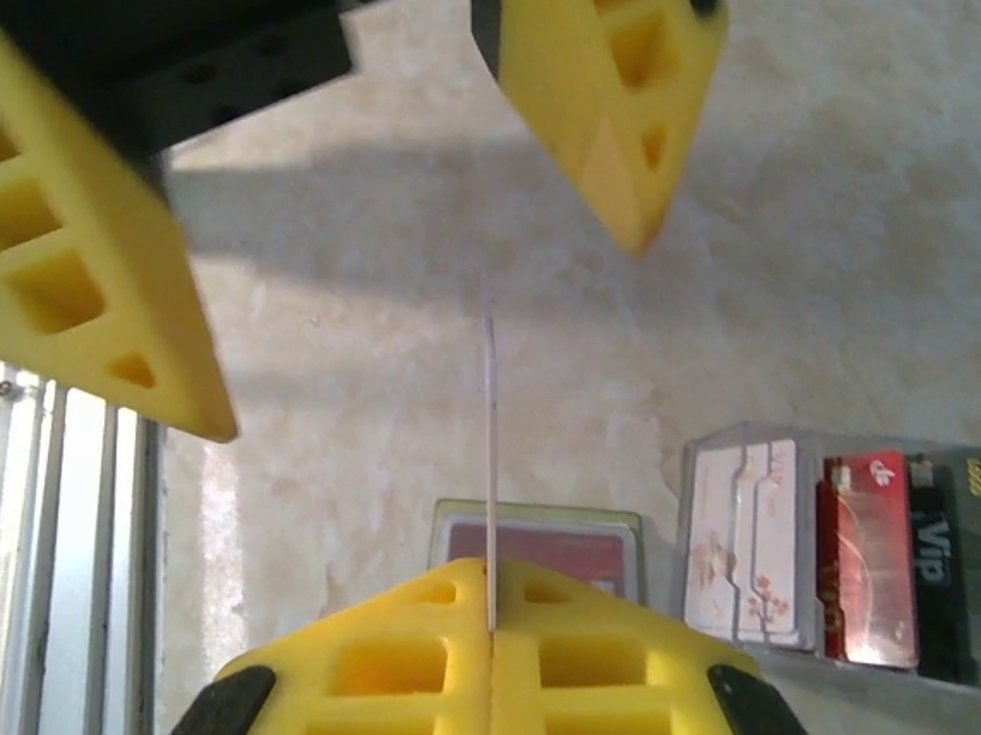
max dimension of the red credit card at (865, 540) = 9 centimeters.
